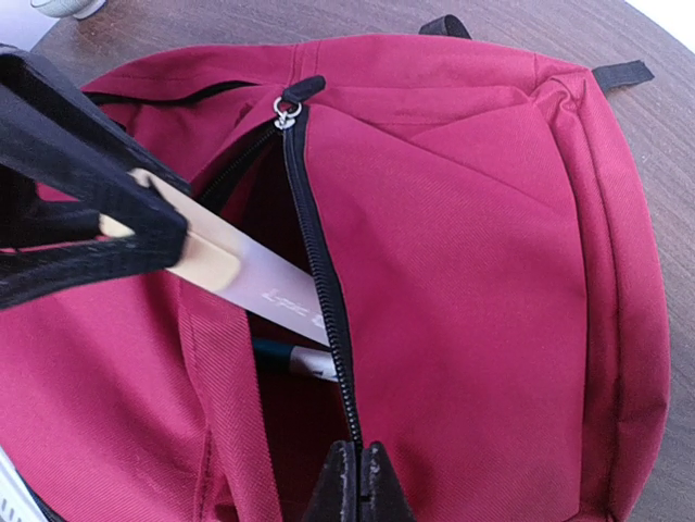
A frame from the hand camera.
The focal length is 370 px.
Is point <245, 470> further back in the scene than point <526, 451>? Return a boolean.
false
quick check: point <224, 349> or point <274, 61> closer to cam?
point <224, 349>
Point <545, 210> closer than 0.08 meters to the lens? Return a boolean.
false
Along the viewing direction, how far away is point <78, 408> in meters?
0.134
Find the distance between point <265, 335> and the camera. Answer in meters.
0.160
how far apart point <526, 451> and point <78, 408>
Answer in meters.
0.204
